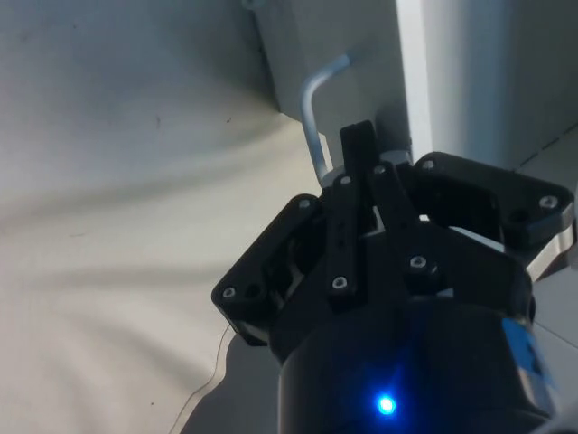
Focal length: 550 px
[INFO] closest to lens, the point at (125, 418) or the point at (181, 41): The point at (181, 41)
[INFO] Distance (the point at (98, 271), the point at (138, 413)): 21.8 cm
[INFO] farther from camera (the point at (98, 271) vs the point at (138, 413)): The point at (138, 413)
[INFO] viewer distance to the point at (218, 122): 54.4 cm
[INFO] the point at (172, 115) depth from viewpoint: 51.0 cm
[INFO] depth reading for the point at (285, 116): 59.5 cm
